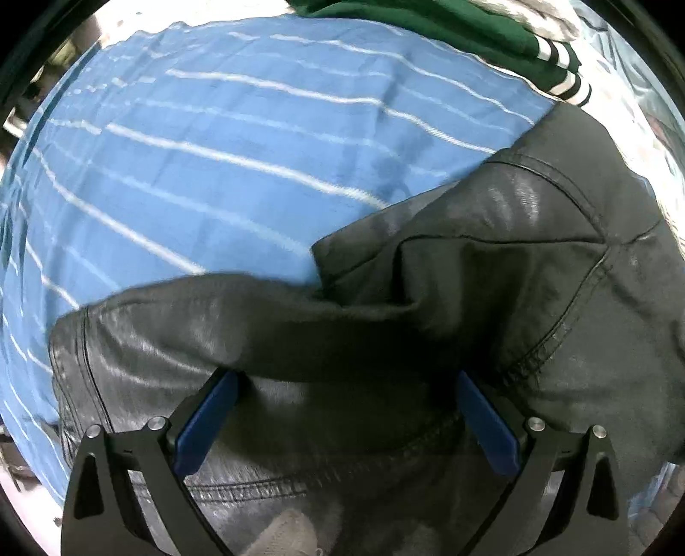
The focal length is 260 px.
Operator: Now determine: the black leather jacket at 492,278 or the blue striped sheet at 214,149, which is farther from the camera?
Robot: The blue striped sheet is farther.
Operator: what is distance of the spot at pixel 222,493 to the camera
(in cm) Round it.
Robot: Close to 8cm.
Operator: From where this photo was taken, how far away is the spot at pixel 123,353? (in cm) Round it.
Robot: About 10cm.
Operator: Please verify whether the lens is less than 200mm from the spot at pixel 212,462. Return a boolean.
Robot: True
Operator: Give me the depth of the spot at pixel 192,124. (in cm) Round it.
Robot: About 13cm.
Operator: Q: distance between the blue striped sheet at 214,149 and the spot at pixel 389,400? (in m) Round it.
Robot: approx 0.16m
